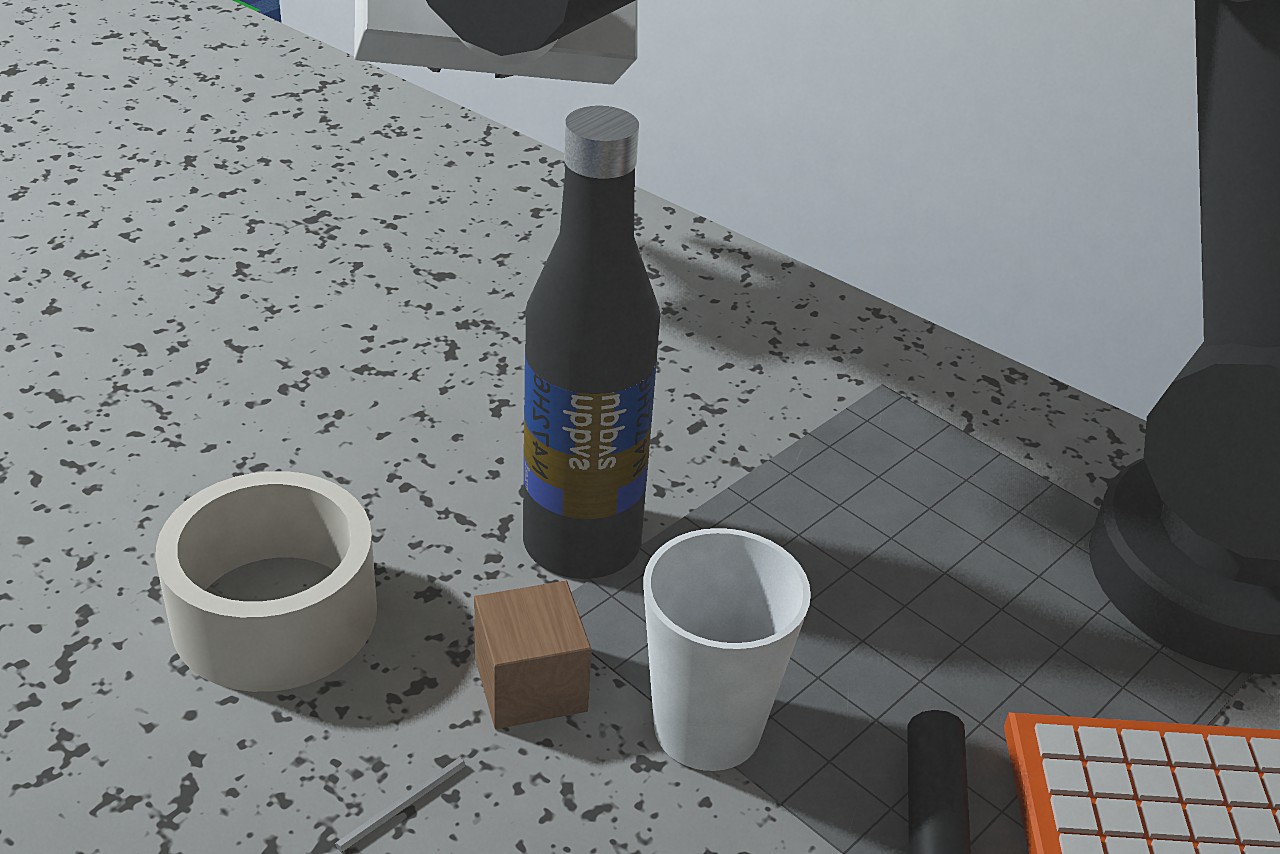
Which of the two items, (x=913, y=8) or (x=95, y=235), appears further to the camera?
(x=913, y=8)

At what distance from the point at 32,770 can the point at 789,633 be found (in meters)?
0.32

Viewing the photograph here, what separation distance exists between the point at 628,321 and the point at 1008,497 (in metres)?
0.27

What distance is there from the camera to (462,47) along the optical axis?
785 mm

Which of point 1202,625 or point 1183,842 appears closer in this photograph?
point 1183,842

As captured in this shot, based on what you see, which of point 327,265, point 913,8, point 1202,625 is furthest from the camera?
point 913,8

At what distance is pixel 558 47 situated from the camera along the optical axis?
31.14 inches

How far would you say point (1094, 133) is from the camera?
1038 mm

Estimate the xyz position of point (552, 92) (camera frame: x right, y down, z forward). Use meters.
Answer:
(-0.080, -0.307, 1.359)

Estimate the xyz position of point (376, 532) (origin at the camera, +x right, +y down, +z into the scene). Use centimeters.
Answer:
(-13.2, 5.3, 74.1)

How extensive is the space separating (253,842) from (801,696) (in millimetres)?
246

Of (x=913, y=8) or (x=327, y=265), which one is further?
(x=913, y=8)

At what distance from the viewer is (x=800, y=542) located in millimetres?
751

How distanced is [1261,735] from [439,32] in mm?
525

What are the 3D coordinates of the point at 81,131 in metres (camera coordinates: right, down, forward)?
(-0.390, -0.206, 1.033)

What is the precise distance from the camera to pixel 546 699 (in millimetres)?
646

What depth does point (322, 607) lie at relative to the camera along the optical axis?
0.64 metres

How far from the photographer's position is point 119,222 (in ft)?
3.10

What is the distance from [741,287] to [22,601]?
0.46 meters

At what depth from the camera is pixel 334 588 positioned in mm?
644

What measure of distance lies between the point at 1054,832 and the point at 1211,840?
6.5 centimetres

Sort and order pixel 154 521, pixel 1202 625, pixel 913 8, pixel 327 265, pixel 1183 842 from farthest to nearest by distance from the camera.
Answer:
1. pixel 913 8
2. pixel 327 265
3. pixel 154 521
4. pixel 1202 625
5. pixel 1183 842

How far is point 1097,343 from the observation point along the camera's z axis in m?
1.12
